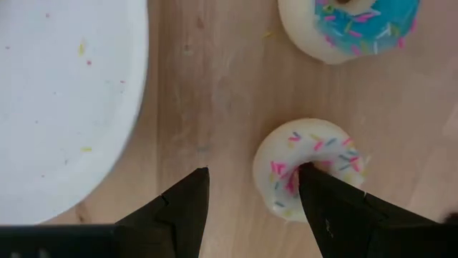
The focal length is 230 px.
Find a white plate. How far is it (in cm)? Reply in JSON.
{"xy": [56, 107], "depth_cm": 10.7}
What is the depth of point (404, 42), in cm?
9.7
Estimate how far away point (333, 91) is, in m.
0.106
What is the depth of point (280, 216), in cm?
11.0
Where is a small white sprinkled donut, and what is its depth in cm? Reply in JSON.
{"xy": [315, 154], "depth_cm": 9.7}
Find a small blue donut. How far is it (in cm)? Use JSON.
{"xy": [351, 25], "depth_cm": 8.0}
